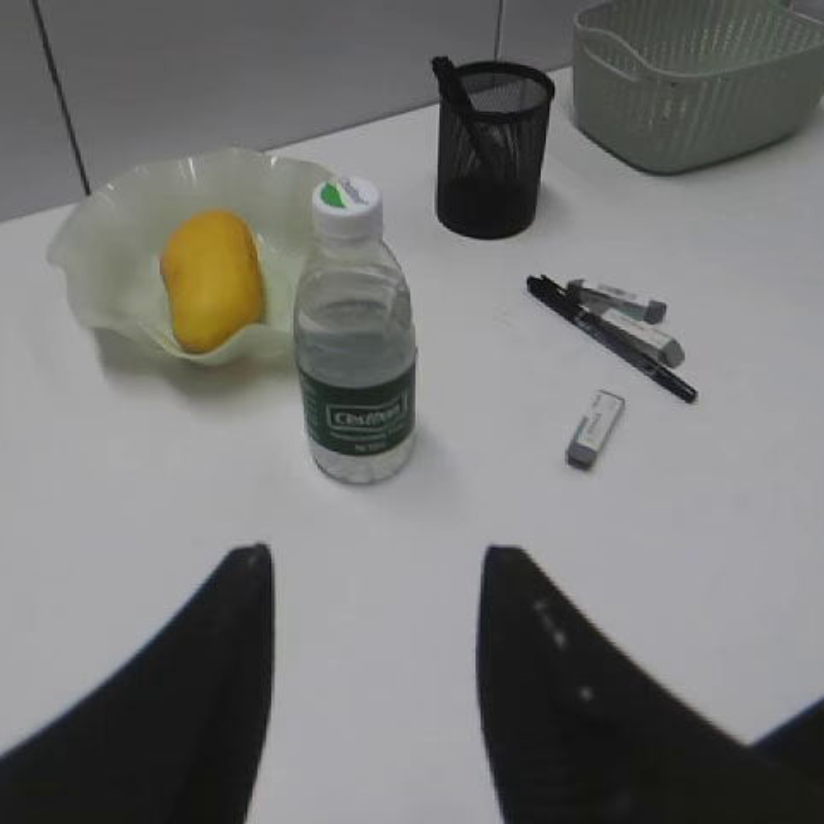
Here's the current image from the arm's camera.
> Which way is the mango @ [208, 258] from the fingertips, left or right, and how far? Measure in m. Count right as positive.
-0.097
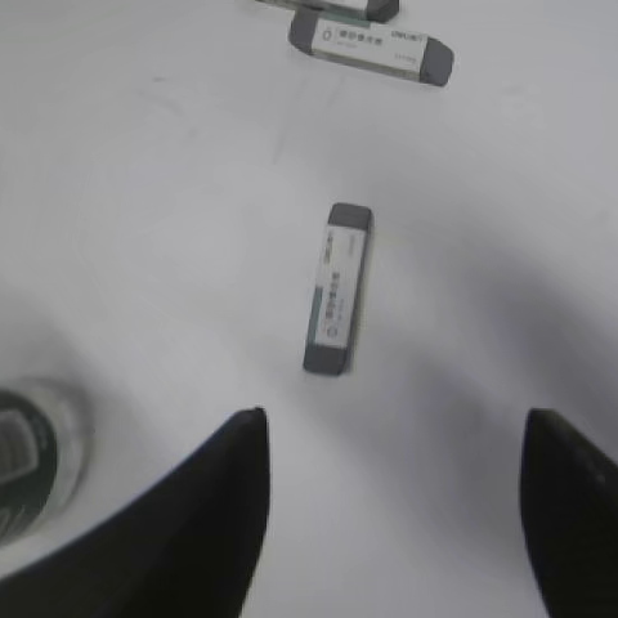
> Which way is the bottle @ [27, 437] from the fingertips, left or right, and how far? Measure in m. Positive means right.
-0.115
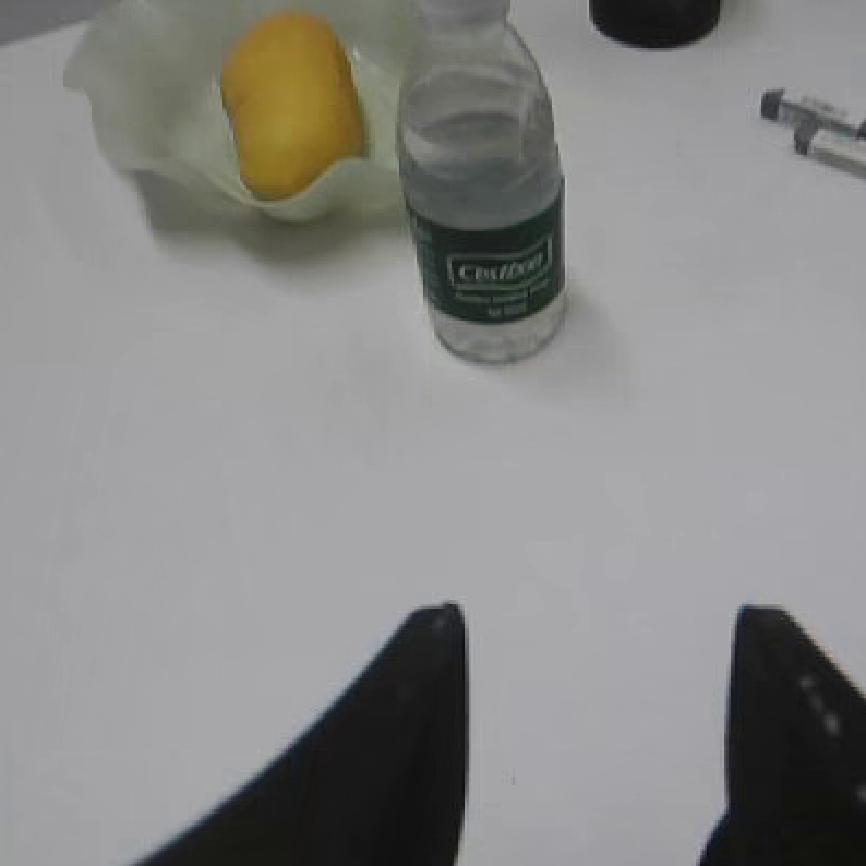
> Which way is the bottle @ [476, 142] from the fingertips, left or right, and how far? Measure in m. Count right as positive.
-0.038
